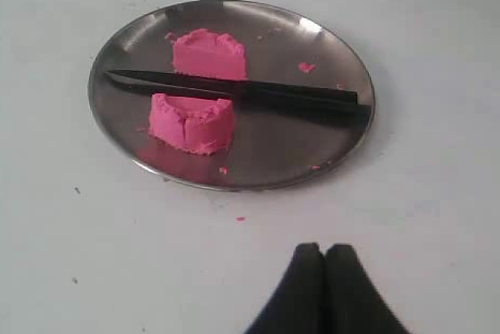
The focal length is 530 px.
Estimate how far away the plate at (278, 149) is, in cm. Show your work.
True size ~ 26.0 cm
Edges: (88, 95), (373, 95)
Size in pixels = 373 - 88 = 285 px
Distance from the camera = focal length * true size / size in pixels = 530 * 26.0 / 285 = 48.4 cm
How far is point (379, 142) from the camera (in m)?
0.496
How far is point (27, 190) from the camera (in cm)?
39.8
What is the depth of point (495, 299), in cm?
39.8
